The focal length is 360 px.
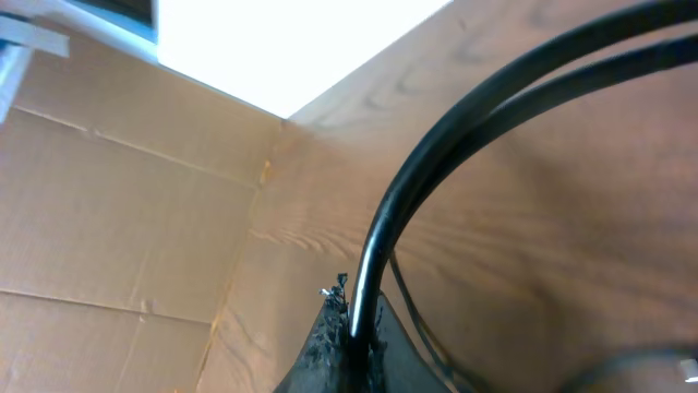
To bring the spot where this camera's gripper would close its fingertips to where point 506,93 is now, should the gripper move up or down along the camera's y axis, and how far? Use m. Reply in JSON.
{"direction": "up", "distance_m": 0.059}

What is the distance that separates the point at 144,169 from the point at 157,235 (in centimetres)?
16.1

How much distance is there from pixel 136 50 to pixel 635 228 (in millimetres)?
1020

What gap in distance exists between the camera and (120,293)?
2.631ft

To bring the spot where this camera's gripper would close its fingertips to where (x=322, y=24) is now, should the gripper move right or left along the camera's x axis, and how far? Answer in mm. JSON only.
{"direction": "left", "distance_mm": 38}

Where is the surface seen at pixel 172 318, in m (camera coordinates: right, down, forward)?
(-0.417, 0.298, 0.849)

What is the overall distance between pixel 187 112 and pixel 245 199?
0.268m

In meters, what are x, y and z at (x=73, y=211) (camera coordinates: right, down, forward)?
(-0.602, 0.036, 0.775)

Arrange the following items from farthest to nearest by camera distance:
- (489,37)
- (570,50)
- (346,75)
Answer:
(346,75), (489,37), (570,50)

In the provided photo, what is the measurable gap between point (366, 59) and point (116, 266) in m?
0.716

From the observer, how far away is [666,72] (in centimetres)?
20.9

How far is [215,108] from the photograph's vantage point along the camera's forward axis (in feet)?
3.087

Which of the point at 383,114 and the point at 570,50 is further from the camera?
the point at 383,114

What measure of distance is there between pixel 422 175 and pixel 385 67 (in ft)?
1.670

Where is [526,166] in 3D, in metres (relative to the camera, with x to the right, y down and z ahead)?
(0.139, -0.022, 0.271)

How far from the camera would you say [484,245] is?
28.0 cm

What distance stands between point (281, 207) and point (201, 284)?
325 millimetres

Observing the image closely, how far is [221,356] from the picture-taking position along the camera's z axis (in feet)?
2.545

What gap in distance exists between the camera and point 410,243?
358 mm

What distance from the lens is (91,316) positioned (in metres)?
0.772

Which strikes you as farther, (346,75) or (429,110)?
(346,75)

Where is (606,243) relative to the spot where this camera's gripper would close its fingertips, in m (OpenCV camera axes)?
(0.154, -0.006, 0.111)

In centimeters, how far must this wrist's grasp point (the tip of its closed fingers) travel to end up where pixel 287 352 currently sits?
46.8

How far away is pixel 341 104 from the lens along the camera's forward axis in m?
0.661

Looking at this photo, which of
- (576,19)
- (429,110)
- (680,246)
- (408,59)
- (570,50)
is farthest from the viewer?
(408,59)

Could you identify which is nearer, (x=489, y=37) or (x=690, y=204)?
(x=690, y=204)

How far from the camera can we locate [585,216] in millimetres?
222
